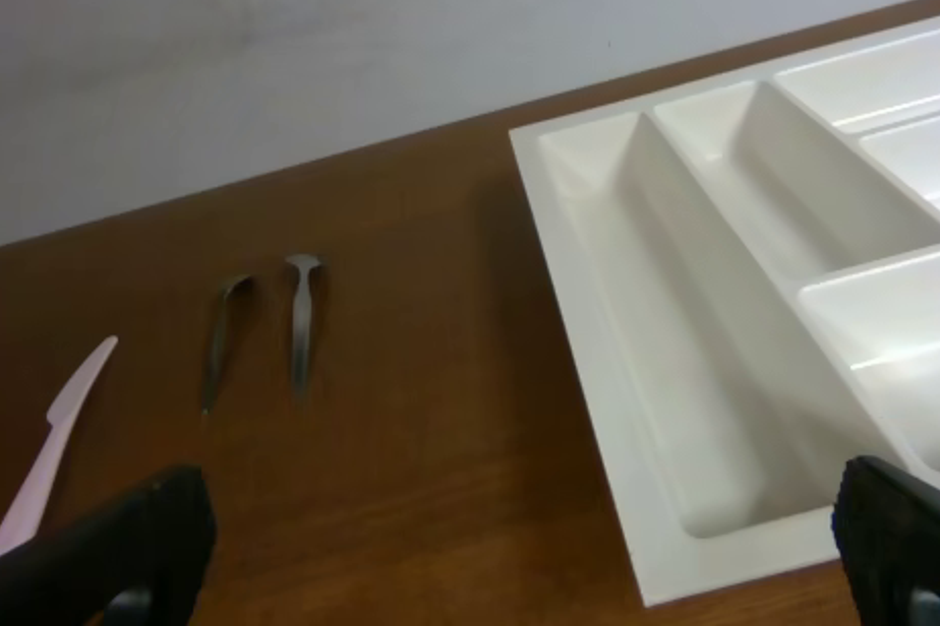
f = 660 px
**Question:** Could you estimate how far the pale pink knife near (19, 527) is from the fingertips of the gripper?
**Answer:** Close to 364 mm.

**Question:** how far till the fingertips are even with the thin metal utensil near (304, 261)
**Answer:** 355 mm in the pointing direction.

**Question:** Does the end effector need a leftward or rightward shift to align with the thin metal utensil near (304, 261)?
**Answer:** My answer: left.

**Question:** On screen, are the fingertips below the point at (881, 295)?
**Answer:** Yes.

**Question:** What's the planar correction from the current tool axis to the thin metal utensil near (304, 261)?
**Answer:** Go 162 mm left and 136 mm down.

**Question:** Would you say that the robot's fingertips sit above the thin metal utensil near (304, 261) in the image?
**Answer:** No.

